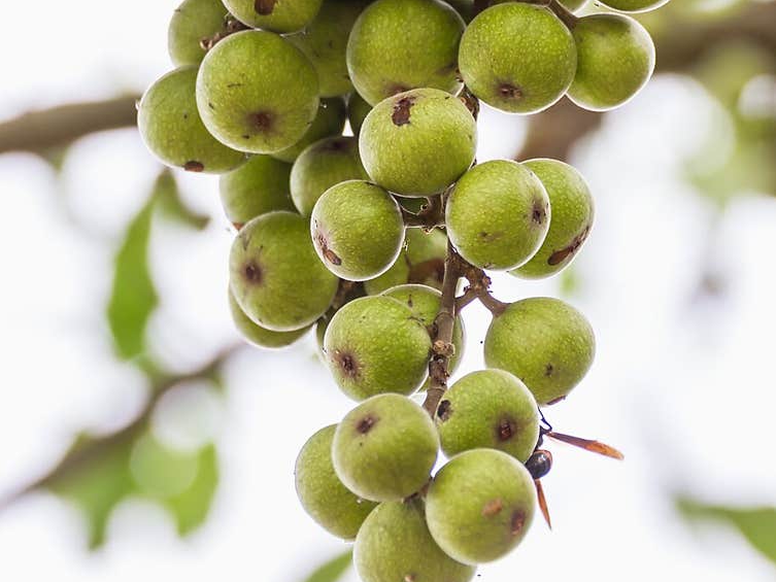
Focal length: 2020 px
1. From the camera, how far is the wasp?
17.9 inches
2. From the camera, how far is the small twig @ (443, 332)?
17.9 inches
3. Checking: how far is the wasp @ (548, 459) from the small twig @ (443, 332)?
1.5 inches
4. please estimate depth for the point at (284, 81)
19.5 inches
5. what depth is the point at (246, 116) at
19.4 inches
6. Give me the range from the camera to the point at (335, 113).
21.3 inches
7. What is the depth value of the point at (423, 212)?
18.9 inches
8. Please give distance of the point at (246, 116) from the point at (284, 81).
0.5 inches
